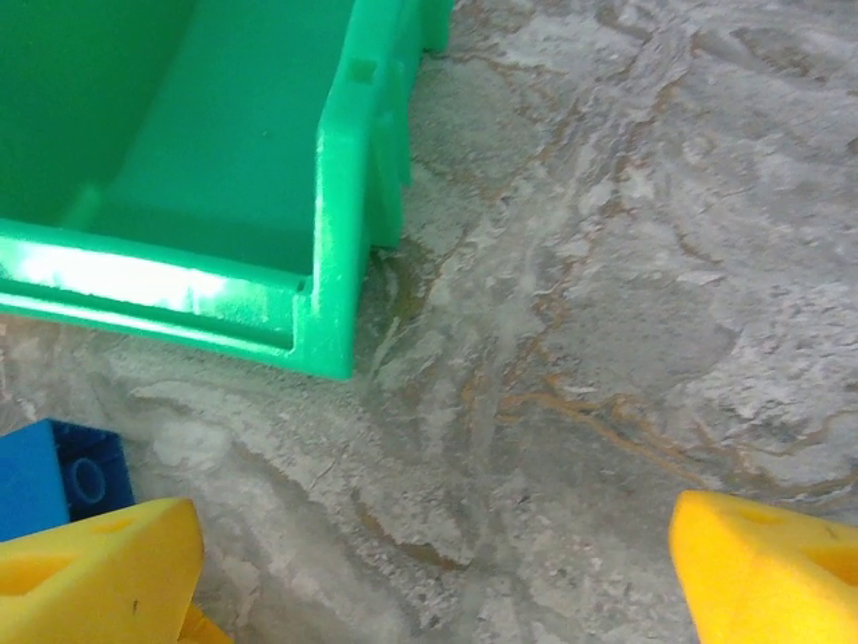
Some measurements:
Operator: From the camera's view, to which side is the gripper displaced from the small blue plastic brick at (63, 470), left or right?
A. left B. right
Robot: B
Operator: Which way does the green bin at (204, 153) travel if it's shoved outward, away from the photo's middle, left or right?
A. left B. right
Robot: A
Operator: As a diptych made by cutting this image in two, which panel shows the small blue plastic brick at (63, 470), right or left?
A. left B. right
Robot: A
